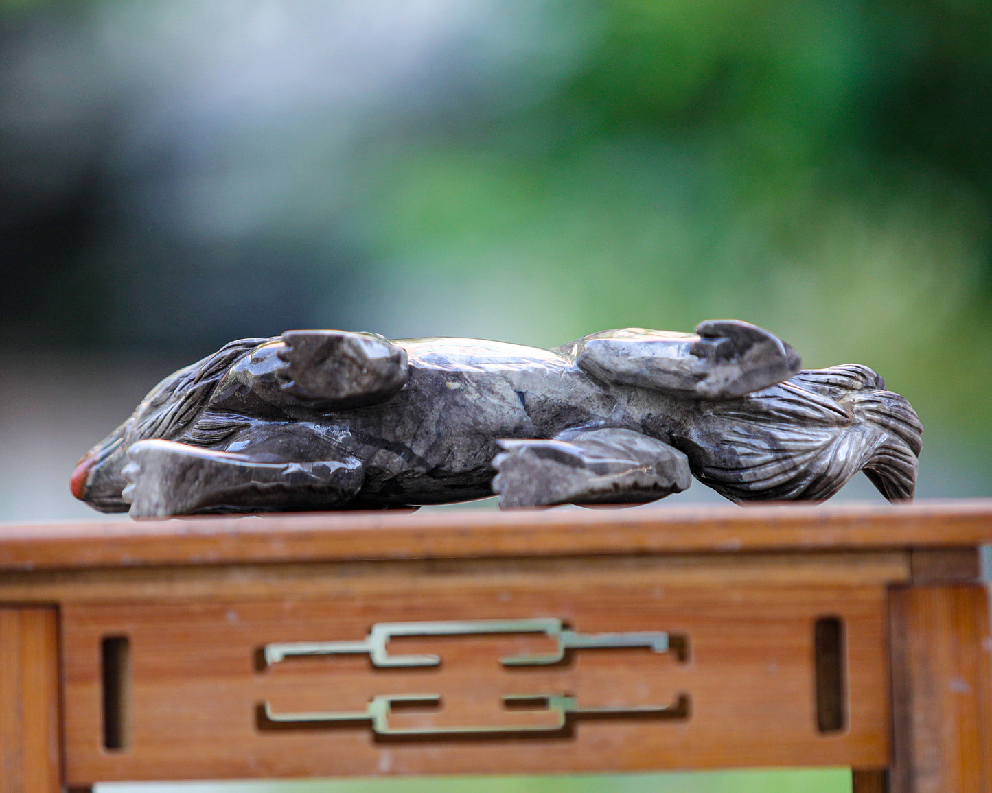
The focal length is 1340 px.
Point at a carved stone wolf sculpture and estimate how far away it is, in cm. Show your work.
Position in the image: (499, 427)
Edge pixels: (76, 469), (916, 416)
Apparent span = sqrt((916 - 76)^2 + (469 - 416)^2) = 842 px
True span ≈ 19.5 cm
Depth = focal length * true span / apparent span = 1340 * 19.5 / 842 = 31.0 cm
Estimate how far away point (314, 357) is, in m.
0.295
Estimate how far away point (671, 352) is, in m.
0.304
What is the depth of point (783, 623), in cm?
25.3
